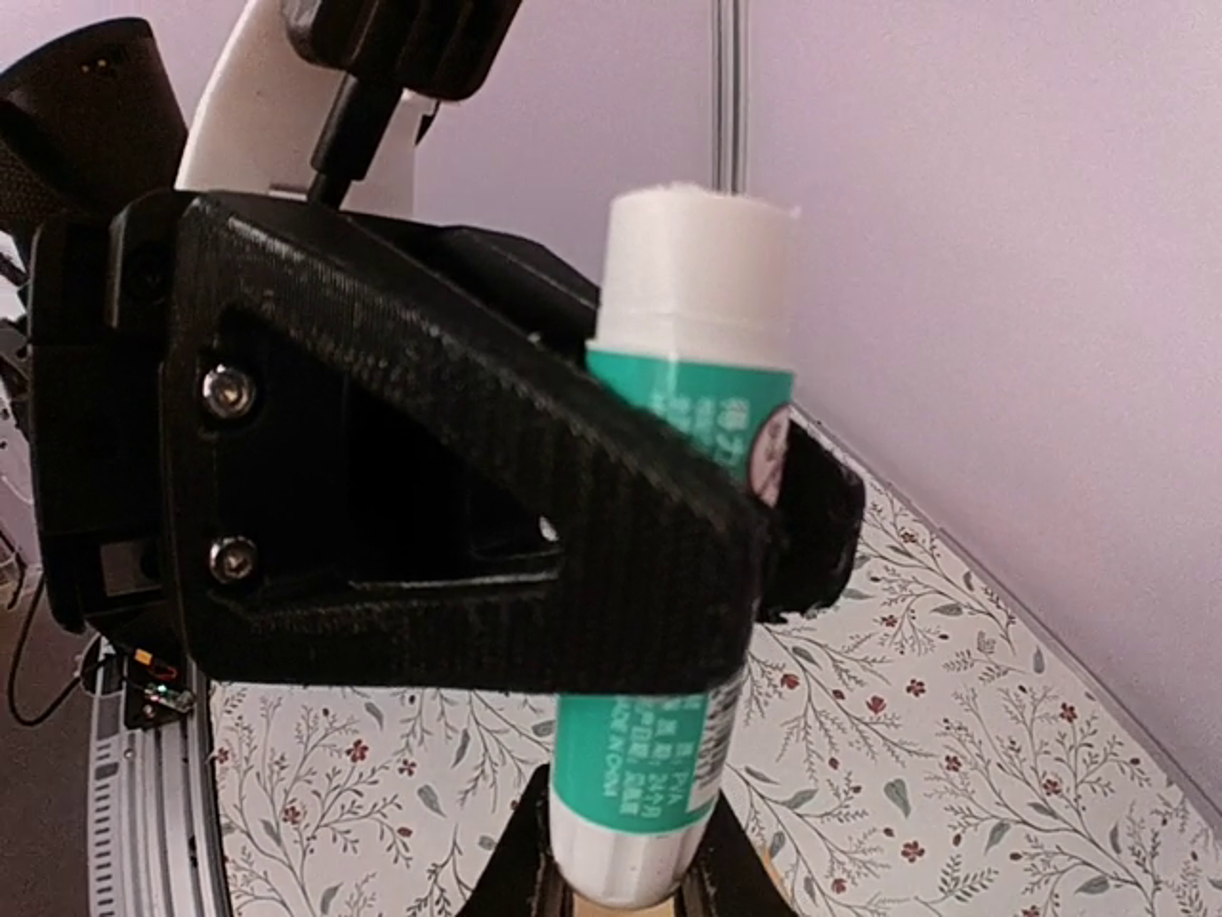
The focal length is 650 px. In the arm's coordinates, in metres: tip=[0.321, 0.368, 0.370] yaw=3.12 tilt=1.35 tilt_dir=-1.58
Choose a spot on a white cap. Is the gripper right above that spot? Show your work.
White cap: at (697, 276)
Where the gripper would land: (622, 787)
Offset right in the picture ≈ 0.010 m
Offset up in the picture ≈ 0.008 m
Picture right, in the arm's axes = (cos(yaw), sin(yaw)) = (cos(3.12), sin(3.12)) = (-1.000, 0.022)
Picture up, in the arm's axes = (-sin(yaw), cos(yaw)) = (-0.022, -1.000)
Move = offset right * picture right + offset up * picture up = 0.010 * (-1.000, 0.022) + 0.008 * (-0.022, -1.000) = (-0.010, -0.008) m
Goal = tip + move = (0.321, 0.368) + (-0.010, -0.008) = (0.311, 0.360) m
Distance to move = sqrt((-0.010)^2 + (-0.008)^2) = 0.013 m
Lined up (within 0.02 m)? 0.013 < 0.02, so yes
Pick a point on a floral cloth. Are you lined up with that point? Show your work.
Floral cloth: at (927, 768)
Where the gripper would land: (622, 787)
Offset right in the picture ≈ 0.217 m
Offset up in the picture ≈ 0.138 m
Picture right, in the arm's axes = (cos(yaw), sin(yaw)) = (cos(3.12), sin(3.12)) = (-1.000, 0.022)
Picture up, in the arm's axes = (-sin(yaw), cos(yaw)) = (-0.022, -1.000)
Move = offset right * picture right + offset up * picture up = 0.217 * (-1.000, 0.022) + 0.138 * (-0.022, -1.000) = (-0.220, -0.133) m
Goal = tip + move = (0.321, 0.368) + (-0.220, -0.133) = (0.101, 0.235) m
Distance to move = sqrt((-0.220)^2 + (-0.133)^2) = 0.257 m
Lined up (within 0.02 m)? 0.257 >= 0.02, so no
